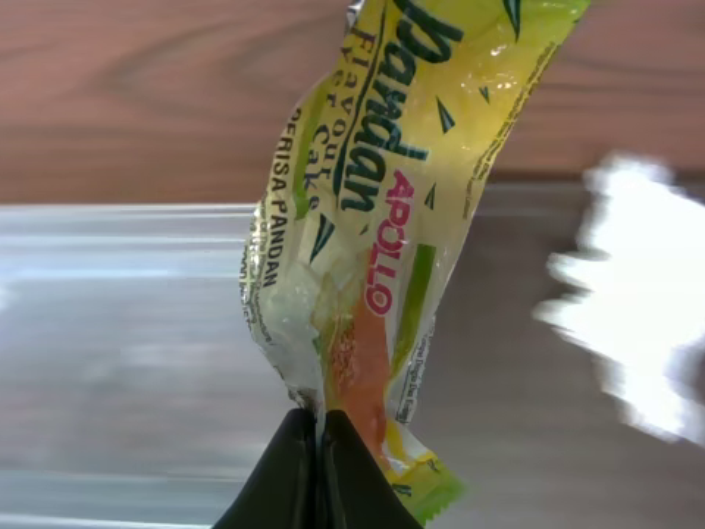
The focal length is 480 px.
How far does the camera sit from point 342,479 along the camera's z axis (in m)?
0.064

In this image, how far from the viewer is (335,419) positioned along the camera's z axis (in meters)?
0.085

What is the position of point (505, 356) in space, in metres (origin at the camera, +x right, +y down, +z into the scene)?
(0.083, 0.050, 0.268)

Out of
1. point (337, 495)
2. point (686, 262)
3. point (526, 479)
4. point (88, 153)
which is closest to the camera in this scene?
point (337, 495)

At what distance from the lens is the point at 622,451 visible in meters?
0.257

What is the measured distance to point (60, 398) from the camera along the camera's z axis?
26.4cm

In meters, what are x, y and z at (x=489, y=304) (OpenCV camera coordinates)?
(0.076, 0.023, 0.274)

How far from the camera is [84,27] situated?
12.71 inches

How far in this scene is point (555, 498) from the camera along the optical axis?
252 millimetres

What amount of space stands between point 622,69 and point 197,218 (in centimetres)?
27.8

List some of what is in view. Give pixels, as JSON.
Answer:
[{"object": "clear tub", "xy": [59, 338]}, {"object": "yellow-green snack wrapper", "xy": [382, 221]}]

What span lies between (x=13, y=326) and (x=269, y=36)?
24.8cm

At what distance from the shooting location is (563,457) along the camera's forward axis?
256 millimetres

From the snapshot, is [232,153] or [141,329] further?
[232,153]

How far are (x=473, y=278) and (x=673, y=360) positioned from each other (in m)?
0.111

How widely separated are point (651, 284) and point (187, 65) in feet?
1.031

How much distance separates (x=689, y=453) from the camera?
256 mm

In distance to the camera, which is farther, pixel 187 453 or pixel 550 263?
pixel 550 263
